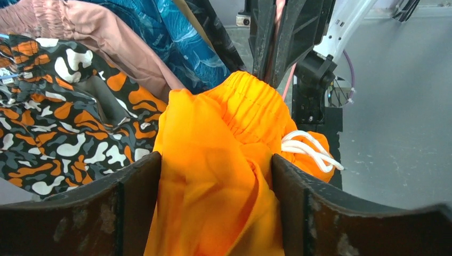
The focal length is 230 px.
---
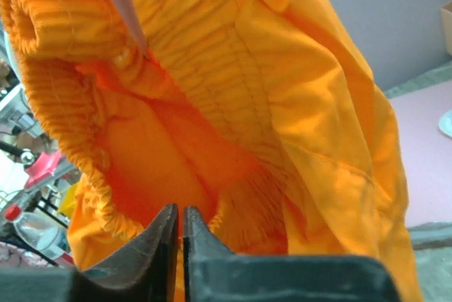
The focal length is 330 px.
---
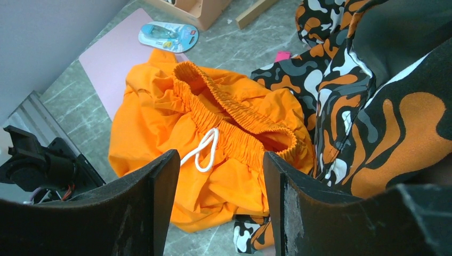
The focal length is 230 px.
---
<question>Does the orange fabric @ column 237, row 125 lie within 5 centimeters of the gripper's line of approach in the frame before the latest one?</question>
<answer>yes</answer>
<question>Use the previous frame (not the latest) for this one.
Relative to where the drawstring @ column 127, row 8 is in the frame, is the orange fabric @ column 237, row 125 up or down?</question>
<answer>down</answer>
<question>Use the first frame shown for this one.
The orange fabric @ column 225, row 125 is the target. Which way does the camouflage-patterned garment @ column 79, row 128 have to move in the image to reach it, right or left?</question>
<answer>right</answer>
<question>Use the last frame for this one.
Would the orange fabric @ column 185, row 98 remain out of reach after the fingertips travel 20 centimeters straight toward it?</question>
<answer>yes</answer>
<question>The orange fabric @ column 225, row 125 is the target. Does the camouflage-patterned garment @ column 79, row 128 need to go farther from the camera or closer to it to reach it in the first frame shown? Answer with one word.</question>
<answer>closer</answer>
